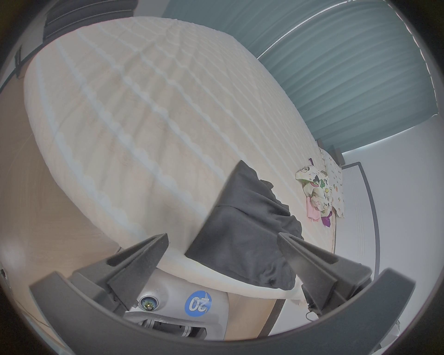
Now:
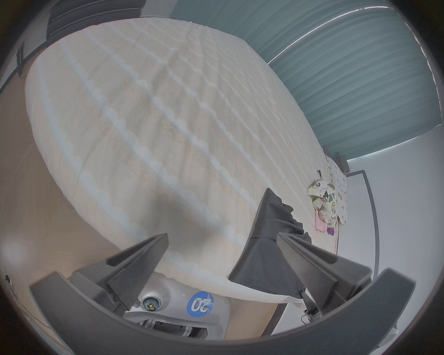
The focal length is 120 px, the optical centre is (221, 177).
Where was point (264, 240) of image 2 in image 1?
[233, 213]
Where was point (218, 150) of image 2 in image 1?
[180, 117]
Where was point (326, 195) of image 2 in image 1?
[317, 180]
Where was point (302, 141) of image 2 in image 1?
[289, 127]
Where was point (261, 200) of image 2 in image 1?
[231, 172]
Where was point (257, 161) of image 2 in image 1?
[228, 133]
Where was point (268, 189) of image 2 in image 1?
[240, 161]
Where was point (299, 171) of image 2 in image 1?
[284, 153]
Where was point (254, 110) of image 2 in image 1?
[229, 90]
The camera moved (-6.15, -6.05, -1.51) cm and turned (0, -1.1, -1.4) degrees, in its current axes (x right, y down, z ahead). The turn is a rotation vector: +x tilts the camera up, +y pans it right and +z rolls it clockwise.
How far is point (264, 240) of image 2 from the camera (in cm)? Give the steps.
In image 1: (233, 213)
Lens distortion: too large to triangulate
Estimated depth ≈ 20.7 cm
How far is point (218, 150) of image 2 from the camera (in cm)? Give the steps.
In image 1: (180, 117)
Lens distortion: too large to triangulate
Estimated depth ≈ 21.1 cm
